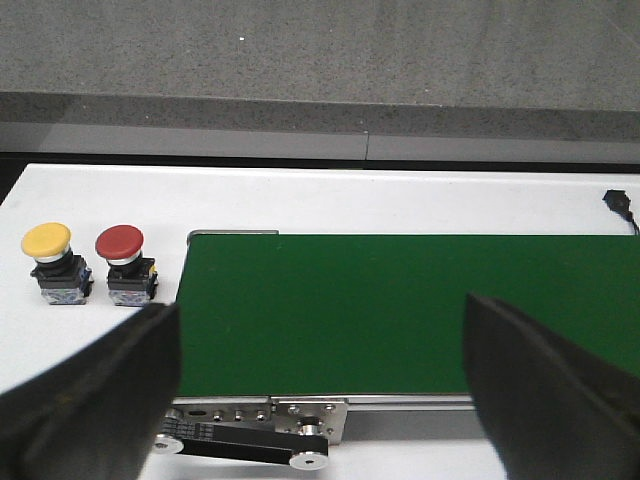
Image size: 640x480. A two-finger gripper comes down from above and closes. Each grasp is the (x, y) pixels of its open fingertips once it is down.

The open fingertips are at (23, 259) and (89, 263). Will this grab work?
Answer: Yes

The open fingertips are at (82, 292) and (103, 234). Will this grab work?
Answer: No

